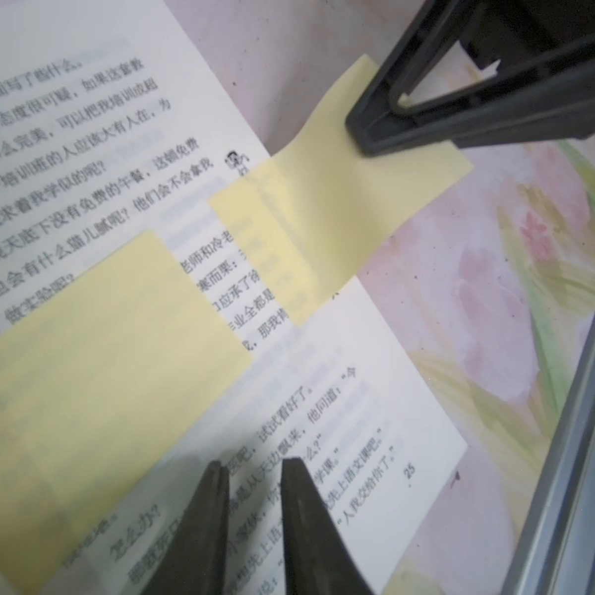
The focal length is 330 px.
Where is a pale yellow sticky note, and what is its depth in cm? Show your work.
Location: (35, 435)
Edge pixels: (18, 324), (139, 479)
Apparent size = sqrt((139 - 18)^2 + (479 - 324)^2) = 197 px
Real size: about 5.3 cm
Distance from the camera = focal length * real size / apparent size = 330 * 5.3 / 197 = 8.9 cm
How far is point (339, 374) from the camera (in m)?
0.13
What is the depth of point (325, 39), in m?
0.16
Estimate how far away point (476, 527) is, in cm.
14.1
